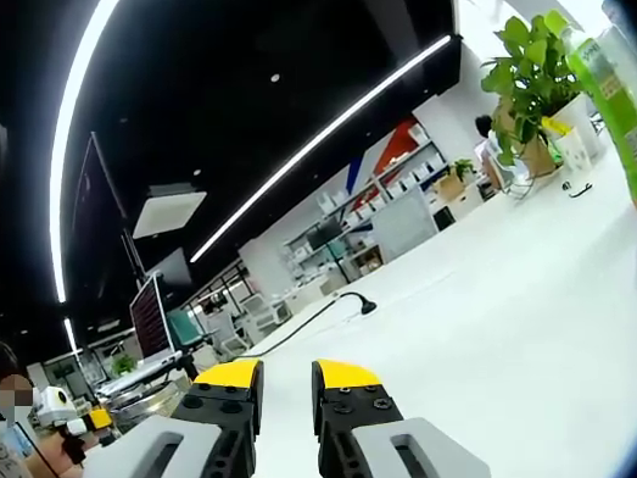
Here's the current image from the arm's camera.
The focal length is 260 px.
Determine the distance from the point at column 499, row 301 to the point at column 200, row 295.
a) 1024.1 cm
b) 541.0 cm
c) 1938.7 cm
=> b) 541.0 cm
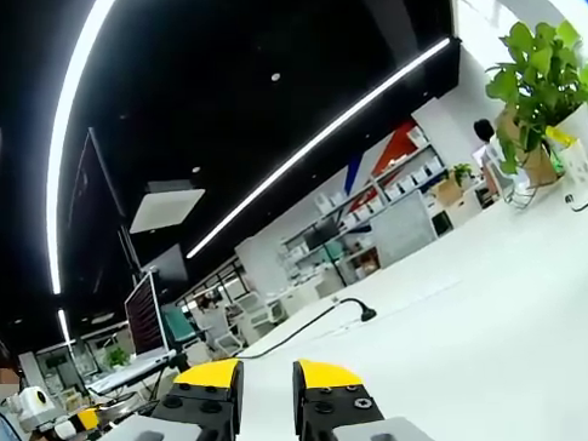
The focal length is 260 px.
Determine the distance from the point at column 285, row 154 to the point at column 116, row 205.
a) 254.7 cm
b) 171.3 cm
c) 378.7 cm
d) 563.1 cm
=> c) 378.7 cm
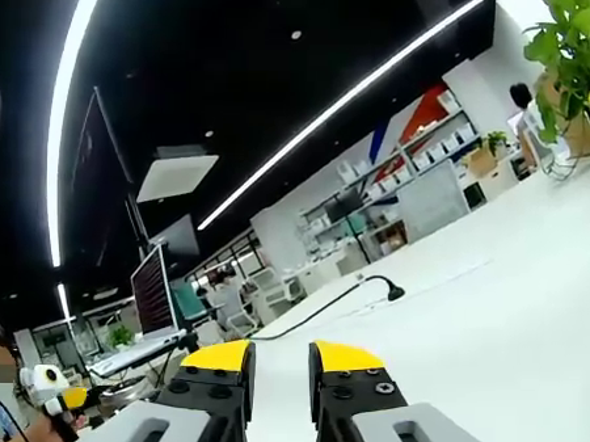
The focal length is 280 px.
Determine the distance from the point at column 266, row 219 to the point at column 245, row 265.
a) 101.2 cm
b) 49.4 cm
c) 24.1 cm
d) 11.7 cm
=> a) 101.2 cm
